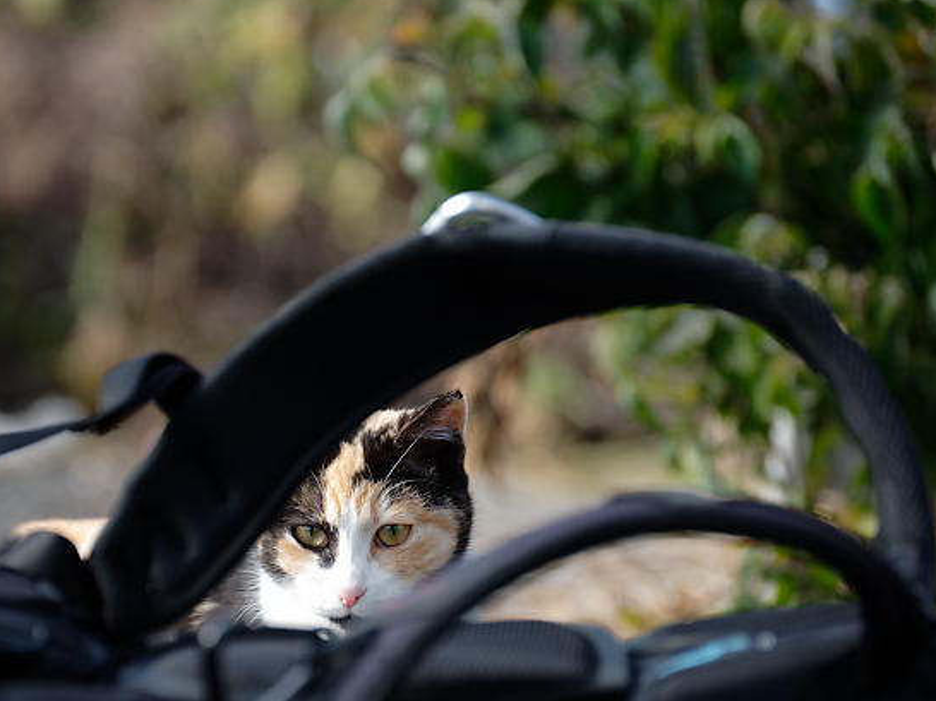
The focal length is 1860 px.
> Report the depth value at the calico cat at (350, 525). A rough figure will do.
About 81 cm
